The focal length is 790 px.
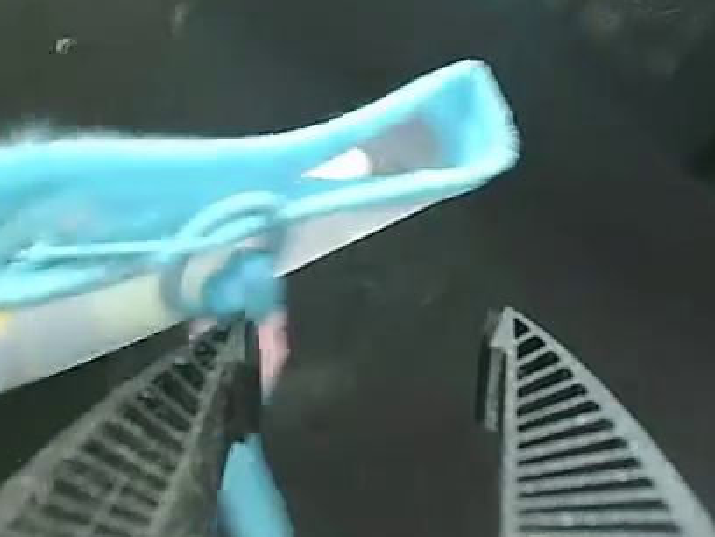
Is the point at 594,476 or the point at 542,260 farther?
the point at 542,260

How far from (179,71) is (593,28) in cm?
28.7

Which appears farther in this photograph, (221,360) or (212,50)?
(212,50)

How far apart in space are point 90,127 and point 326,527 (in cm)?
20.4

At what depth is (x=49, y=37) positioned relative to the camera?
38.2 cm

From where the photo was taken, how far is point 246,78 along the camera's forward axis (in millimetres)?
400

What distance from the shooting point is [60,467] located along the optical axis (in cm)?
9.6

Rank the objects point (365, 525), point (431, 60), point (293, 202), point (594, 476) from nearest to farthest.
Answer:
point (594, 476), point (293, 202), point (365, 525), point (431, 60)

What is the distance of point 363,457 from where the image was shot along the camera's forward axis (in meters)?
0.32

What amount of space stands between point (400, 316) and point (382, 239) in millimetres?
40

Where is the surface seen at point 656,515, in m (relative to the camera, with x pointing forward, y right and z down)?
(0.090, 0.032, 0.026)

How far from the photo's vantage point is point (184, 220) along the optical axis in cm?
14.0

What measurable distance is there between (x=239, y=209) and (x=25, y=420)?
7.65 inches

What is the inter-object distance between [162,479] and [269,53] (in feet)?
1.13

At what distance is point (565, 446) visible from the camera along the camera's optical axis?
10.1 centimetres

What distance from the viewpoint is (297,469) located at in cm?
31.1

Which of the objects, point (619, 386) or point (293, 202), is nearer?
point (293, 202)

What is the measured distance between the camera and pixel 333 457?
12.49 inches

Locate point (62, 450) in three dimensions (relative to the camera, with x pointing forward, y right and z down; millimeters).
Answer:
(98, -36, 22)

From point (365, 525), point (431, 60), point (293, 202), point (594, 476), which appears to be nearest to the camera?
point (594, 476)

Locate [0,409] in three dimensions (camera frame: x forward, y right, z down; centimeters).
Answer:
(29.4, -13.1, 5.2)

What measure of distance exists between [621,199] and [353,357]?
18.0 centimetres

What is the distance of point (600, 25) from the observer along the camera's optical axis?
1.731 ft
